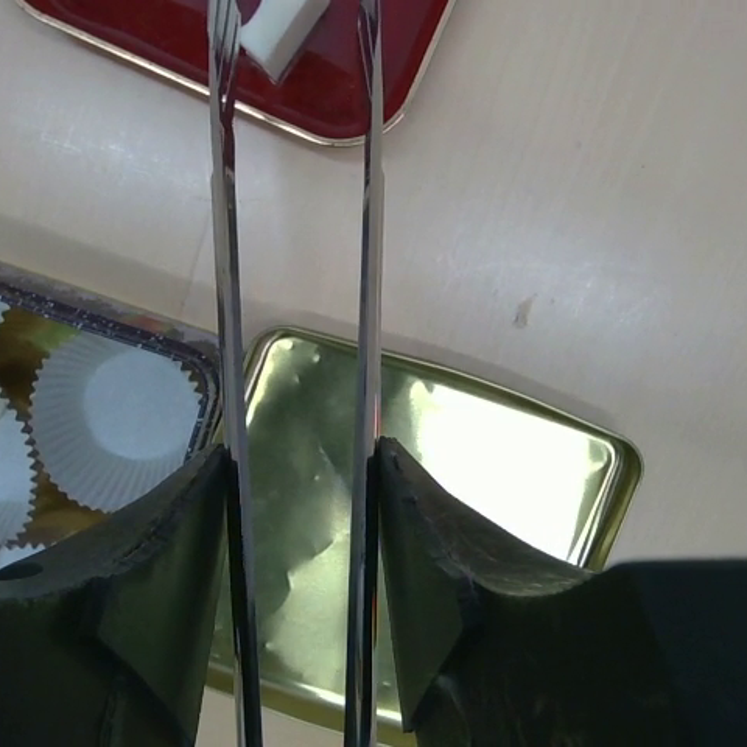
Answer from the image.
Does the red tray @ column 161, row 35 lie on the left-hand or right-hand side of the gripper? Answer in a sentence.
That's left.
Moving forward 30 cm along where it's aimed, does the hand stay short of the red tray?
no
